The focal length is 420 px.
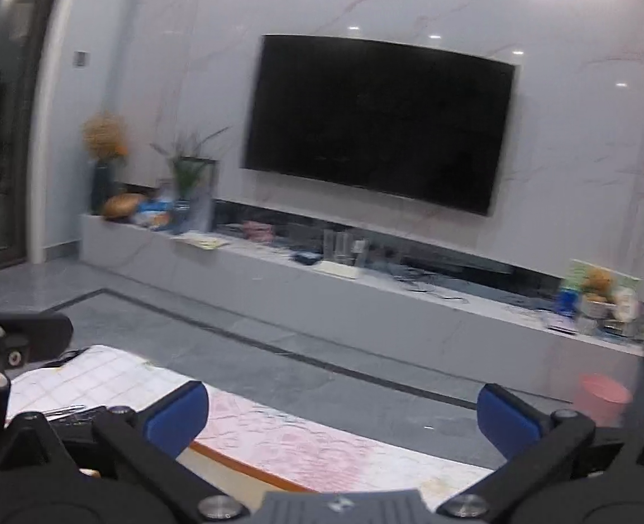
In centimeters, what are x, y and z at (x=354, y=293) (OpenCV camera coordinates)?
(13.4, 13.1, 172.9)

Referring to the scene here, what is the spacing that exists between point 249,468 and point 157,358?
1.202 m

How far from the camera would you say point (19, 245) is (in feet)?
6.763

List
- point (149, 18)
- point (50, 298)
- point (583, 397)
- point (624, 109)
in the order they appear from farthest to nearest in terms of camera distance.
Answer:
point (149, 18) → point (50, 298) → point (624, 109) → point (583, 397)

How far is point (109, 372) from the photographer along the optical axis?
0.661 m

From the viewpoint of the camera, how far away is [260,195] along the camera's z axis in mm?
2066

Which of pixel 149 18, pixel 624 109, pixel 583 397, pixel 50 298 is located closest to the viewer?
pixel 583 397

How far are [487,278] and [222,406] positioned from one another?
4.880 feet

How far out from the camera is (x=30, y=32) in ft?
5.550

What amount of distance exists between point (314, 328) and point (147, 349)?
723mm

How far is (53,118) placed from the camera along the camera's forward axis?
198.7 cm

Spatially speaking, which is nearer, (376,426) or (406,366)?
(376,426)

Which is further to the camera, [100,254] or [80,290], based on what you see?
[100,254]

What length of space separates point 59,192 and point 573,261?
9.238ft

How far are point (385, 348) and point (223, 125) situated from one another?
1363mm

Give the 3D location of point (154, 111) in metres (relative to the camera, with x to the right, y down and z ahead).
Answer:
(-0.974, -0.877, 2.183)

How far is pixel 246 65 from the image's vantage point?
1.947 metres

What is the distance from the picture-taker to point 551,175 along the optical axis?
1595 millimetres

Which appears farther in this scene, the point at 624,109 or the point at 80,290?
the point at 80,290

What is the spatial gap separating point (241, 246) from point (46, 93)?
1.503m

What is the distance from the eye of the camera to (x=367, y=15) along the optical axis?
1705 mm

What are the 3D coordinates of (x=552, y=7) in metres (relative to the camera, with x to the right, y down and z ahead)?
(1.007, -1.167, 1.412)

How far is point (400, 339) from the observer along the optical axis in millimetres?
1706
